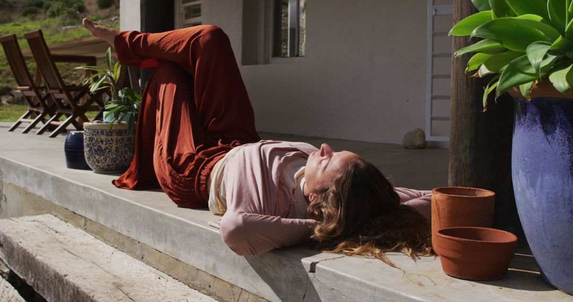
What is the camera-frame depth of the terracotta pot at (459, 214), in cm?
180.0
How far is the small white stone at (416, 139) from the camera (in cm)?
535.9
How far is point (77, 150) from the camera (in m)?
3.904
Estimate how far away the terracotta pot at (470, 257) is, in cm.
163.3
